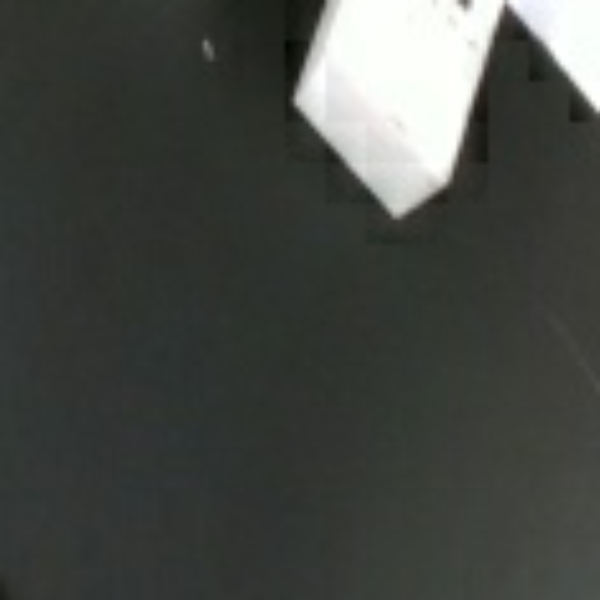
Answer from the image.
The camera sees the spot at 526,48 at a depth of 0.206m.
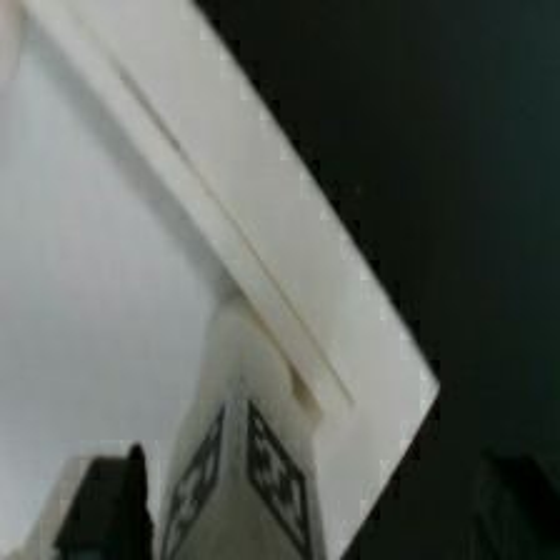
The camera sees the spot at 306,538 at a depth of 0.085m.
